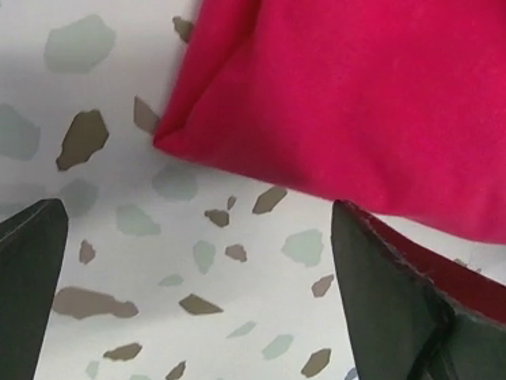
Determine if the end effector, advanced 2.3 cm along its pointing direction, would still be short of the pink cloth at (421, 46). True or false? True.
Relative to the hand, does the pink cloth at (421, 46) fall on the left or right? Right.
